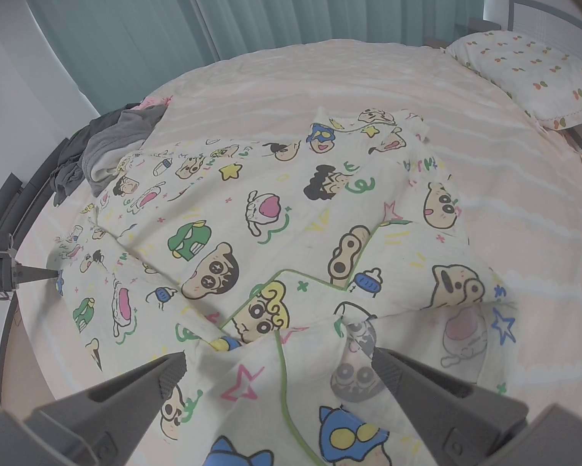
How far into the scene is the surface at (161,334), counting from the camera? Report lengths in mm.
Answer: About 115 mm
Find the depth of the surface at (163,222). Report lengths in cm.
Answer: About 19.5 cm
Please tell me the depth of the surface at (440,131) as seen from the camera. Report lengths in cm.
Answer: About 22.5 cm
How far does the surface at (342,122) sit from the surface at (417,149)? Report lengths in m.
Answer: About 0.119 m
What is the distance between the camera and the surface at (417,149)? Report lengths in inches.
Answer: About 6.4 in
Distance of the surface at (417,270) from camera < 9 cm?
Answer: No
